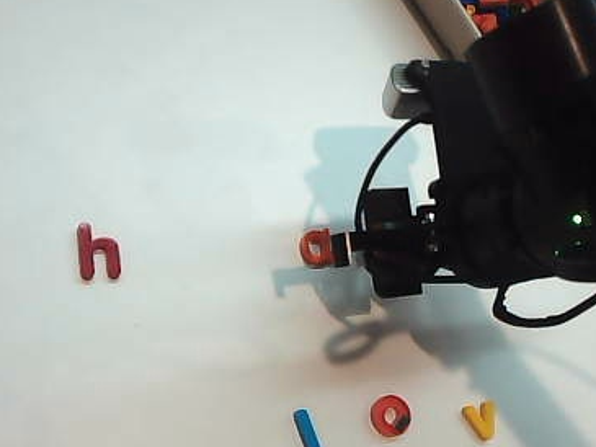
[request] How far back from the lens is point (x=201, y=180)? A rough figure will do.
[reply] 47 cm.
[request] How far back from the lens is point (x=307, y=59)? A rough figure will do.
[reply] 53 cm.
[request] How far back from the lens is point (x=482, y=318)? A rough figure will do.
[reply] 49 cm.
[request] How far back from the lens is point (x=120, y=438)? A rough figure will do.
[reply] 39 cm.
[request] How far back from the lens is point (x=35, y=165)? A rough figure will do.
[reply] 44 cm.
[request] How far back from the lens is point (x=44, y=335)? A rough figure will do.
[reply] 40 cm.
